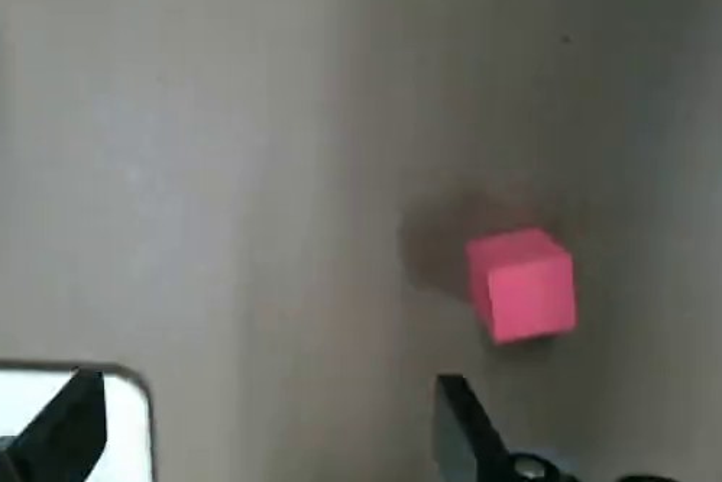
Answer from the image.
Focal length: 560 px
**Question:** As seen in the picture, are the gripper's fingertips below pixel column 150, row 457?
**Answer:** no

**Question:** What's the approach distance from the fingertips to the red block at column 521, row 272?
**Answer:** 0.250 meters

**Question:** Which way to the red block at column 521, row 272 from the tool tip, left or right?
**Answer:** right

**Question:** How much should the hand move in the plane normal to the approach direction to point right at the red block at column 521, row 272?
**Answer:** 0.162 meters to the right and 0.033 meters down

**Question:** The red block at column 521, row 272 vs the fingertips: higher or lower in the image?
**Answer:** higher

